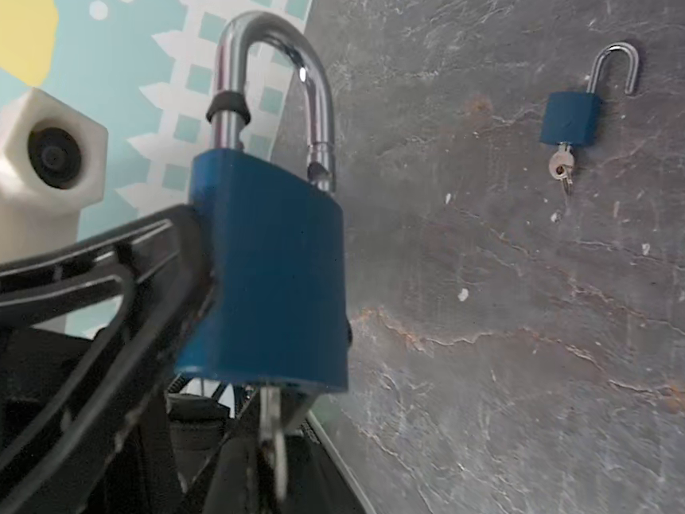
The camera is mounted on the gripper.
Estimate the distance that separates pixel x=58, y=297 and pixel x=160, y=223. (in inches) In the real scene, pixel x=58, y=297 and pixel x=160, y=223 are separated by 1.0 in, point to point.
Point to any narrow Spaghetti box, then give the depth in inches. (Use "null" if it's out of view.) null
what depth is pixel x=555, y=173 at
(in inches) The picture puts pixel x=555, y=173 at a depth of 11.4 in.
